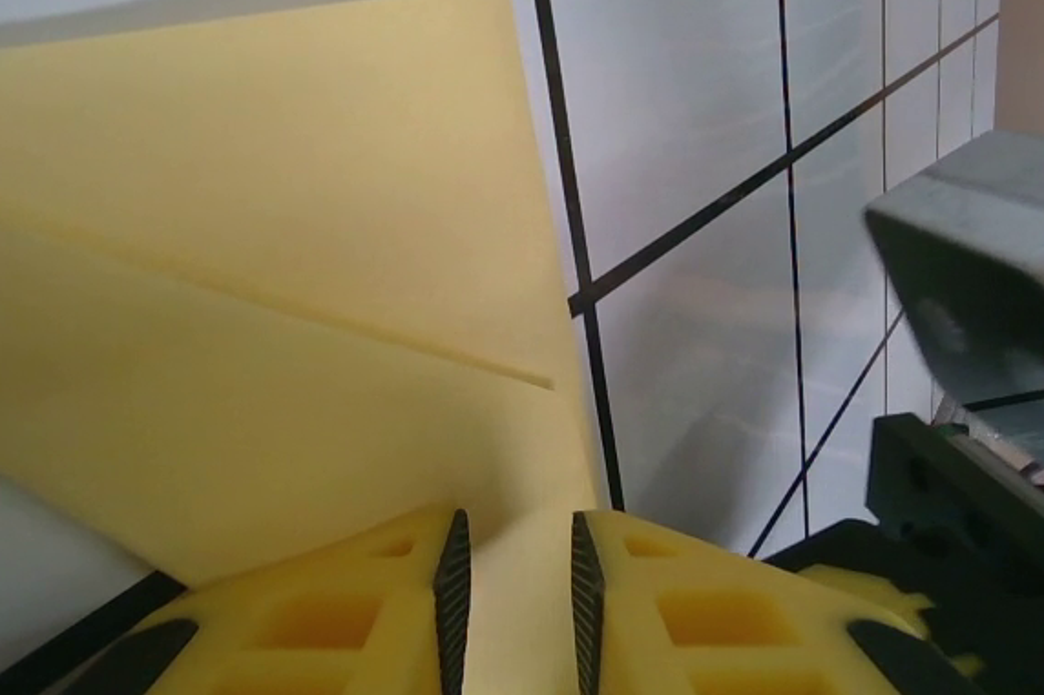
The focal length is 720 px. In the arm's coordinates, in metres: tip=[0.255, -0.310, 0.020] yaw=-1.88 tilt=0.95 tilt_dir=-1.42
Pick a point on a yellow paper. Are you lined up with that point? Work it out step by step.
Yellow paper: pixel (260, 296)
Where the gripper would land if it went straight down: (460, 520)
Offset right in the picture ~ -0.029 m
Offset up in the picture ~ 0.034 m
Picture right, in the arm's axes = (cos(yaw), sin(yaw)) = (cos(-1.88), sin(-1.88)) = (-0.304, -0.953)
Picture up, in the arm's axes = (-sin(yaw), cos(yaw)) = (0.953, -0.304)
Move = offset right * picture right + offset up * picture up = -0.029 * (-0.304, -0.953) + 0.034 * (0.953, -0.304) = (0.041, 0.017) m
Target = tip + move = (0.255, -0.310) + (0.041, 0.017) = (0.296, -0.293) m
Length of the move = sqrt(0.041**2 + 0.017**2) = 0.044 m
Lined up (within 0.02 m)? 0.044 >= 0.02, so no
